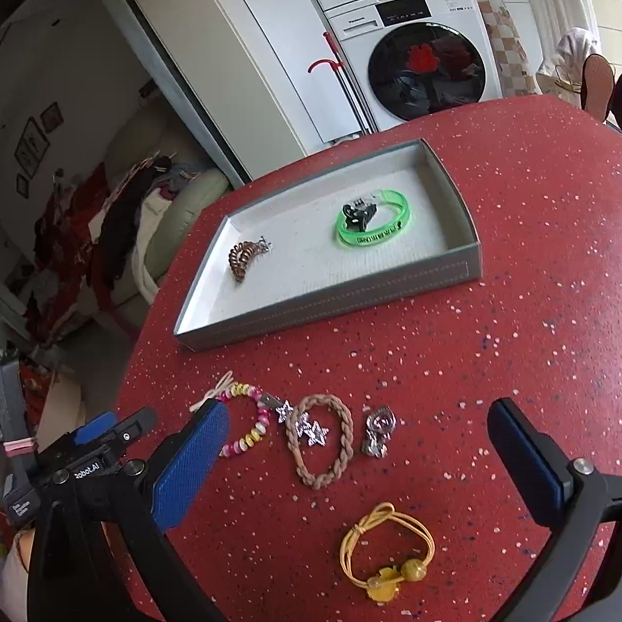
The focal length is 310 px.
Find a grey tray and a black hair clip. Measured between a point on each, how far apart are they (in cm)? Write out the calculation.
Grey tray: at (311, 276), depth ≈ 28.9 cm
Black hair clip: at (358, 213), depth ≈ 29.3 cm
Difference across the image ≈ 7.8 cm
Depth difference = 29.3 - 28.9 = 0.4 cm
Total distance = √(difference across the image² + depth difference²) = √(7.8² + 0.4²) = 7.8 cm
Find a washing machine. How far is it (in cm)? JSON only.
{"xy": [419, 55], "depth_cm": 88.9}
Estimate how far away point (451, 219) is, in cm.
26.5
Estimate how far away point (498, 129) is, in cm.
34.9
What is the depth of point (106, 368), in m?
1.457
